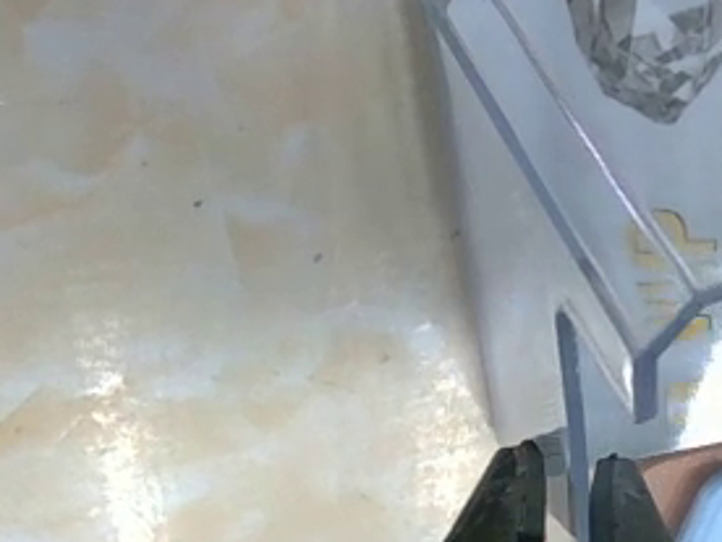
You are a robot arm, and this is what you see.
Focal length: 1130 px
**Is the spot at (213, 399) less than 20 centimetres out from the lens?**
Yes

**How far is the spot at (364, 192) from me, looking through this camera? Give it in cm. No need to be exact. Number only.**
15

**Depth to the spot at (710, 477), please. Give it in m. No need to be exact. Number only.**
0.19

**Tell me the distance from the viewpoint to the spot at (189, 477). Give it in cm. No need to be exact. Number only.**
17

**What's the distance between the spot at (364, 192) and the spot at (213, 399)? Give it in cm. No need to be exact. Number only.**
4

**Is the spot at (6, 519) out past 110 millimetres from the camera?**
Yes

